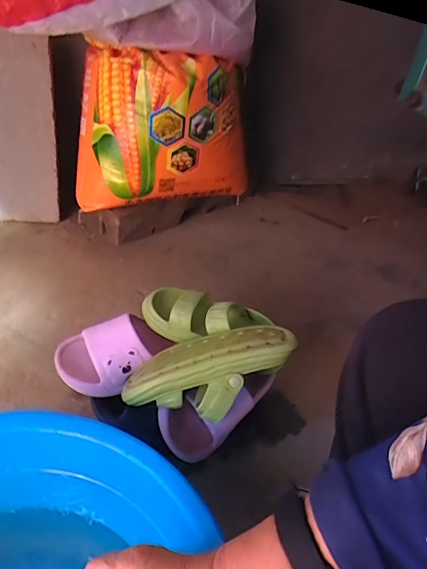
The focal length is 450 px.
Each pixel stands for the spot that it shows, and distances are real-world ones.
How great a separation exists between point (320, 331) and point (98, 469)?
0.559 m

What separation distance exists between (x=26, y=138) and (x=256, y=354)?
2.562 feet

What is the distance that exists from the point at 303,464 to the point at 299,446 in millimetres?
37

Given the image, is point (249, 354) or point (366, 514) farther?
point (249, 354)

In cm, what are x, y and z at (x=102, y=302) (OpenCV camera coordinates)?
(-23.2, 3.8, 93.0)

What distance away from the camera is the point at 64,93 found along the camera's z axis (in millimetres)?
999

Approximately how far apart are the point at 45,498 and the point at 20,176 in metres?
0.769

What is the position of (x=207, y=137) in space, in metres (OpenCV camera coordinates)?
(-0.014, -0.315, 0.954)

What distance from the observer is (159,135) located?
2.975 feet

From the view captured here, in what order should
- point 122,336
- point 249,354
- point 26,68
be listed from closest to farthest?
point 249,354 → point 122,336 → point 26,68

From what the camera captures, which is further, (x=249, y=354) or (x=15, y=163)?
(x=15, y=163)

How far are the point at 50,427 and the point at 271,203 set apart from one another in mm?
925

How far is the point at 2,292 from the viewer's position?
91.5cm

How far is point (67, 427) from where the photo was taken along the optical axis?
514mm

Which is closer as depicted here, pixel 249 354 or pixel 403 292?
pixel 249 354

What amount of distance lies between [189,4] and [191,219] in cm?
50.8

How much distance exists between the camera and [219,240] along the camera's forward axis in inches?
45.31

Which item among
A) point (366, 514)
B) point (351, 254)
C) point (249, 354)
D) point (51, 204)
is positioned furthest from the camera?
point (351, 254)

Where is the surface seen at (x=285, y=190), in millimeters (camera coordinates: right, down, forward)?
(220, -287, 1356)

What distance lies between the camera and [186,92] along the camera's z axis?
2.841ft

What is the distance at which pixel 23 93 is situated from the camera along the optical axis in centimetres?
97.6

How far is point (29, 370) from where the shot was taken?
778mm

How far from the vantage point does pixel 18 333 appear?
0.840 metres
